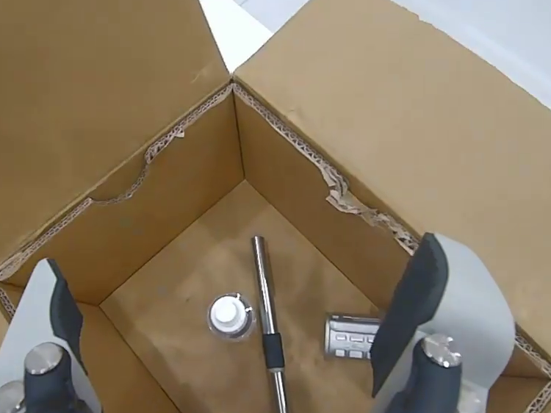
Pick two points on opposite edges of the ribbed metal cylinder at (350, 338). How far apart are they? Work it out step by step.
Physical span ~ 3.6 cm
Endpoints: (349, 358), (353, 316)
Apparent span = sqrt((353 - 349)**2 + (358 - 316)**2) = 42 px
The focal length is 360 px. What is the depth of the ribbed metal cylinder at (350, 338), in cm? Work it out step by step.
Depth = focal length * physical span / apparent span = 360 * 3.6 / 42 = 30.9 cm
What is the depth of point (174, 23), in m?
0.236
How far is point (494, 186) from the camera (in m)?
0.229
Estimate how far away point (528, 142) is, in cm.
23.1
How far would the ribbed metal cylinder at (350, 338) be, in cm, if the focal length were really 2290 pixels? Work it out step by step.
Depth = focal length * physical span / apparent span = 2290 * 3.6 / 42 = 196.3 cm
